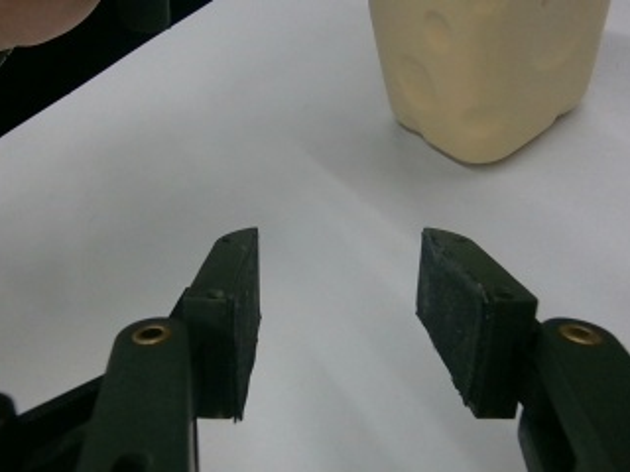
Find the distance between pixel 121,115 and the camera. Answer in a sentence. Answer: The camera sees pixel 121,115 at a depth of 37.4 cm.
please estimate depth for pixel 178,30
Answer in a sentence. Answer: Pixel 178,30 sits 44.6 cm from the camera.
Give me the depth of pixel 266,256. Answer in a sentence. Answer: Along the camera's viewing axis, pixel 266,256 is 22.9 cm out.
